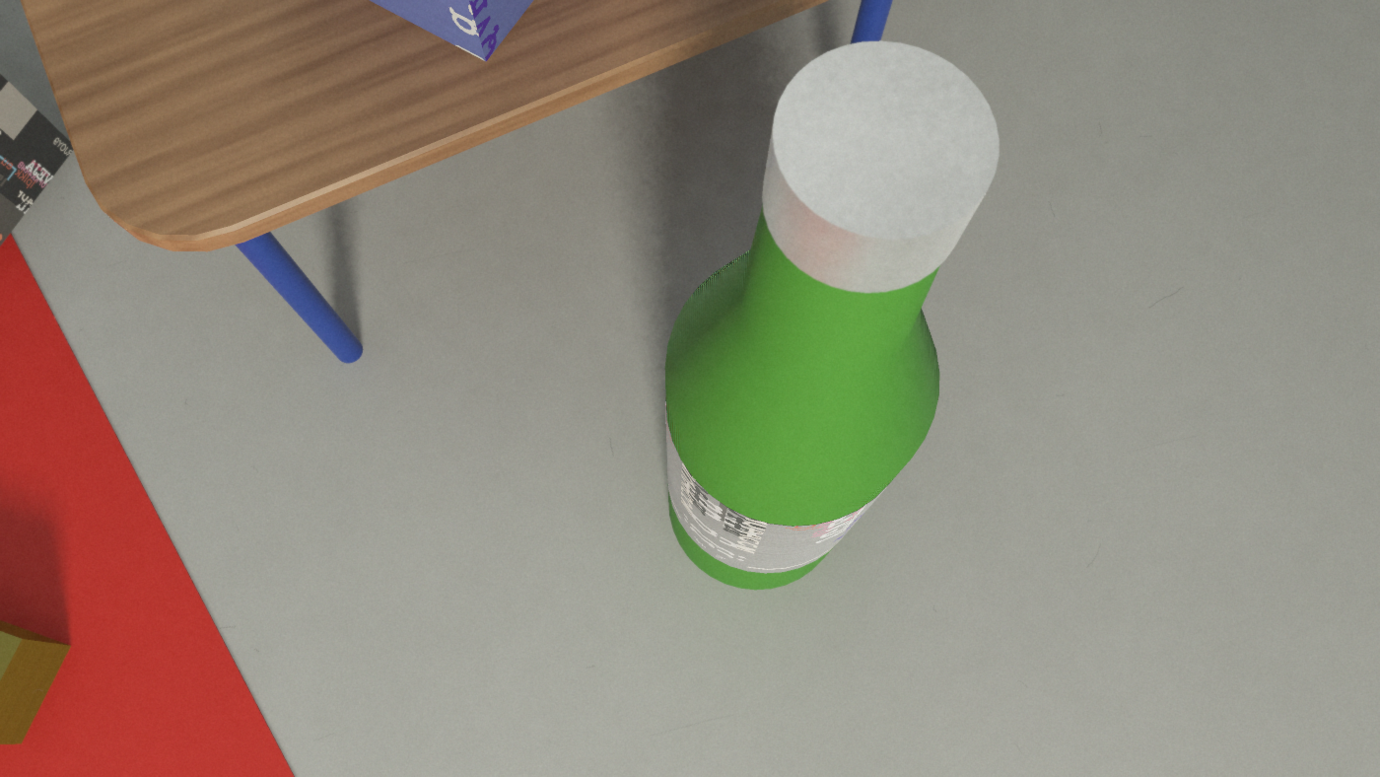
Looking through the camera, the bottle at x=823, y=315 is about 0.158 m away.
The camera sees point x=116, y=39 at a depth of 0.263 m.
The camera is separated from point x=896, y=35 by 0.417 m.
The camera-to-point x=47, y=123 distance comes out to 0.376 m.
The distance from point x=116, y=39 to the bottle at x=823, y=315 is 0.212 m.
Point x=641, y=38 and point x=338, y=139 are 0.080 m apart.
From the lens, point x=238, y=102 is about 0.258 m away.
